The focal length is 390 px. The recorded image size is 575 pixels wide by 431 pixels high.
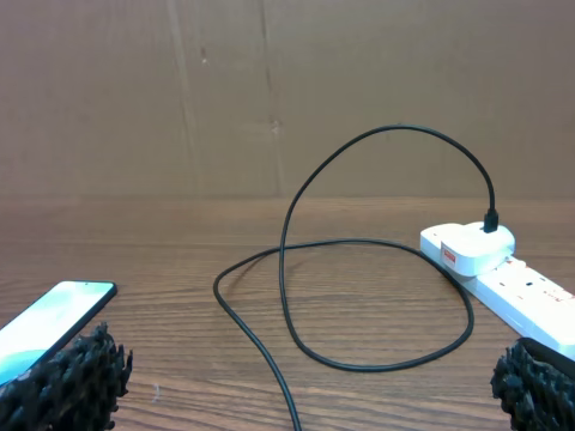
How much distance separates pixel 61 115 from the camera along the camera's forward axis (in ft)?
2.278

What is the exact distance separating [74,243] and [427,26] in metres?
0.579

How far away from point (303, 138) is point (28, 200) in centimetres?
53.9

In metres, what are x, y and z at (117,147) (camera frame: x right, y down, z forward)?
(-0.290, -0.117, 0.696)

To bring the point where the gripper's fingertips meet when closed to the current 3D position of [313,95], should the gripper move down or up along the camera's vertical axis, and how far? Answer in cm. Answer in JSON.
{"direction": "up", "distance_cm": 21.5}

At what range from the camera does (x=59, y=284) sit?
0.468 metres

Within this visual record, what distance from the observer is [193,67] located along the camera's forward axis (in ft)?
1.995

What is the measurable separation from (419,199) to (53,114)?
2.078ft

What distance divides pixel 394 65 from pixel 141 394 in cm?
49.6

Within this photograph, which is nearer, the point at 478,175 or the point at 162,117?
the point at 478,175

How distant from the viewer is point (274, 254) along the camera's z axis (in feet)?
1.620

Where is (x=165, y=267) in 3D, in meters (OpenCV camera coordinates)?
(-0.149, 0.064, 0.495)

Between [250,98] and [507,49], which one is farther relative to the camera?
[250,98]

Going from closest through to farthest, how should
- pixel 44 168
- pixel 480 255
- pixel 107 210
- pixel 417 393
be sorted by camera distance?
pixel 417 393
pixel 480 255
pixel 107 210
pixel 44 168

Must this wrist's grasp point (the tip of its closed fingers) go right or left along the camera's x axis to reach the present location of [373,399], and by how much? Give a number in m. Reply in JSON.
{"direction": "right", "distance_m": 0.057}

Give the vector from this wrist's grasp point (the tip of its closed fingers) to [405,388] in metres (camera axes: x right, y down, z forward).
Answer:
(0.083, 0.099, 0.198)

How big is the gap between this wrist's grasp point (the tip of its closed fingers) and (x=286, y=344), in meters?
0.269

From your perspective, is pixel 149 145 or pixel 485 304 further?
pixel 149 145

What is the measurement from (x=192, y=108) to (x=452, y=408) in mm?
551

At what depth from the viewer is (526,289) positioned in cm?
33.7

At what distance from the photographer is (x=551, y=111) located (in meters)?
0.513

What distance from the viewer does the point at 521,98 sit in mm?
515

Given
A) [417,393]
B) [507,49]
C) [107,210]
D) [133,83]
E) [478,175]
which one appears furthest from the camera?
[107,210]

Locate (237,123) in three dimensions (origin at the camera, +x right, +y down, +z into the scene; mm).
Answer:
(-78, -146, 628)

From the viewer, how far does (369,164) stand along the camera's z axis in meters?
0.605

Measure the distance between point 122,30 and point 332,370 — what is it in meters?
0.579

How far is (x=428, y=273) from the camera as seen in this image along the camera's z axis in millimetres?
420
